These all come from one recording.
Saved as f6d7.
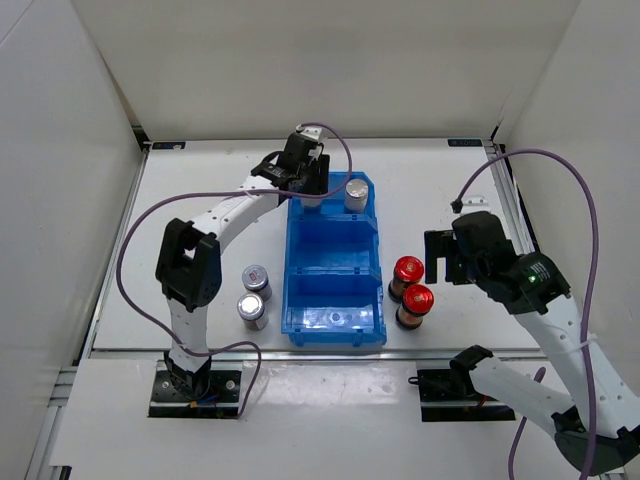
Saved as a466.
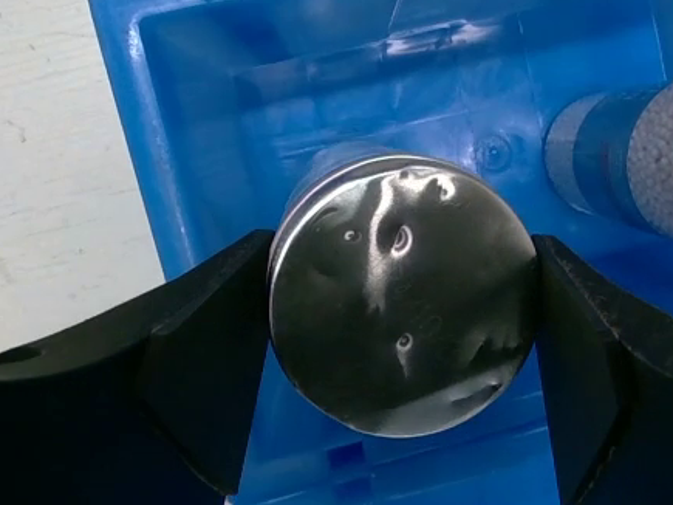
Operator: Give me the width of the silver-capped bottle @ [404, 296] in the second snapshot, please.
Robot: About 5.4 cm.
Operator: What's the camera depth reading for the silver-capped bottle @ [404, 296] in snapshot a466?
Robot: About 12.0 cm.
